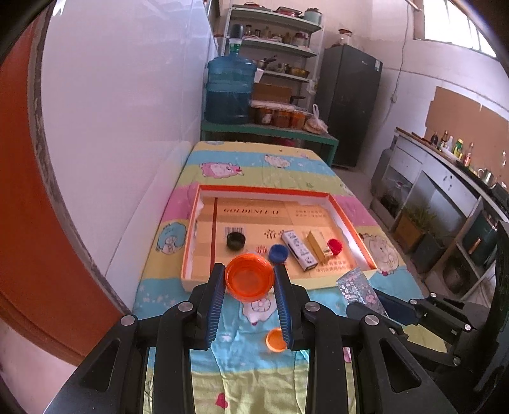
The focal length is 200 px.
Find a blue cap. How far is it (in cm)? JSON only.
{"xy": [278, 253], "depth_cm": 30.4}
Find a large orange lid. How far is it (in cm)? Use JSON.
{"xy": [249, 277], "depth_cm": 12.2}
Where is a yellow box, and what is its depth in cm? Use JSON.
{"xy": [317, 243], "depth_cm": 32.1}
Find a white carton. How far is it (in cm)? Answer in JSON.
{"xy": [300, 250], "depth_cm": 31.0}
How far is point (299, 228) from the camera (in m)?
0.369
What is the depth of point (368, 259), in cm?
29.5
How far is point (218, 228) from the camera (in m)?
0.338
